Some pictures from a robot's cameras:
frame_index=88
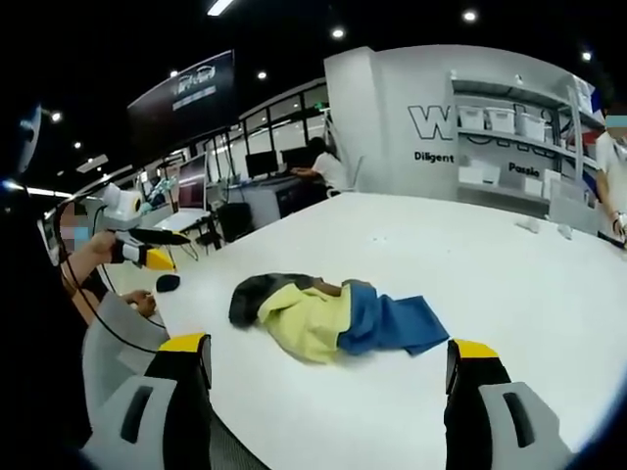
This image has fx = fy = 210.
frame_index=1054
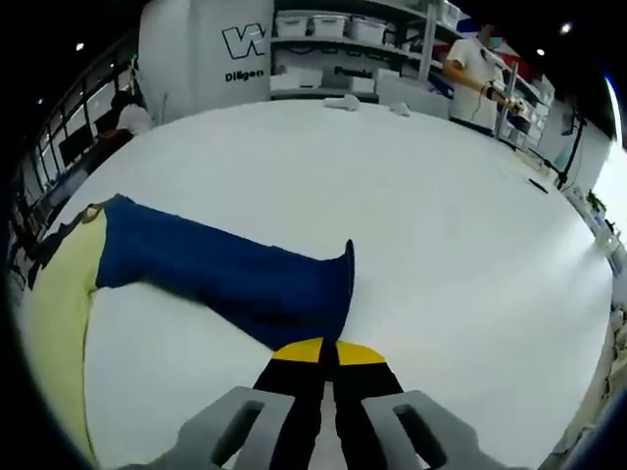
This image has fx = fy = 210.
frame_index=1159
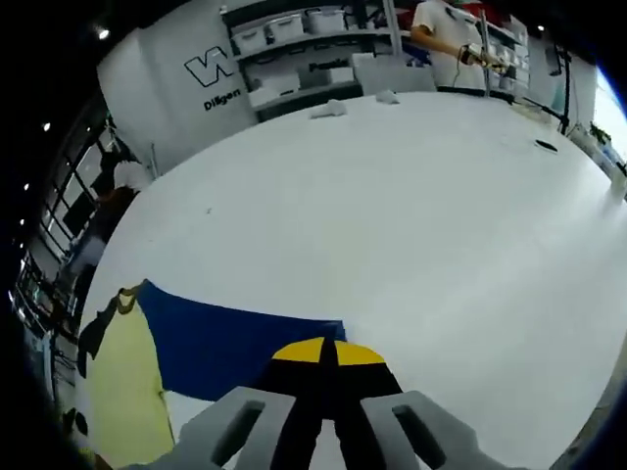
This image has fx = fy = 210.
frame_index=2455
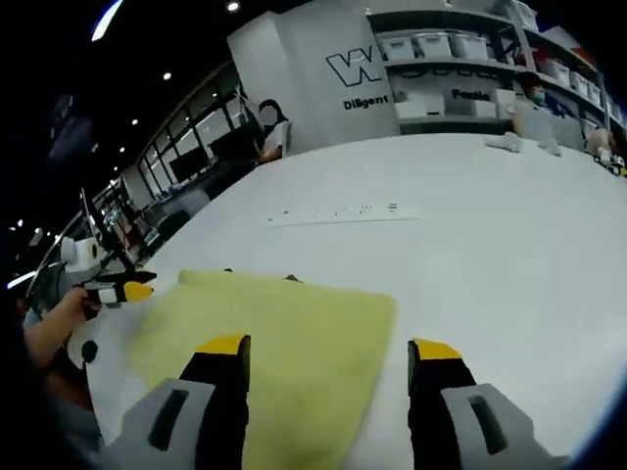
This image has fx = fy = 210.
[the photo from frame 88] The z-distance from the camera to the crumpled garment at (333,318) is 0.9 ft.
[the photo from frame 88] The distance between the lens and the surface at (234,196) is 8.9 ft.
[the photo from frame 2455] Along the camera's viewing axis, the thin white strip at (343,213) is 1.1 ft out.
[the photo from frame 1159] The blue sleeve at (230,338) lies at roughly 0.6 ft from the camera.
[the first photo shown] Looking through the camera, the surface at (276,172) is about 10.1 ft away.
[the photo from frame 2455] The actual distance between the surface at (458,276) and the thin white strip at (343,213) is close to 0.7 ft.
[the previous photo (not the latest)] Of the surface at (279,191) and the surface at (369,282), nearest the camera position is the surface at (369,282).
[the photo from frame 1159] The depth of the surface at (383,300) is 0.6 ft.
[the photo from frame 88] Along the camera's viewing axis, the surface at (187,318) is 1.2 ft out.
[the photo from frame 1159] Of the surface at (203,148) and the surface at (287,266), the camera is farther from the surface at (203,148).
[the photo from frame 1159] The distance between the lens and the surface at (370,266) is 0.7 ft.
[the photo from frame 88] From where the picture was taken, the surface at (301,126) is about 11.7 ft away.
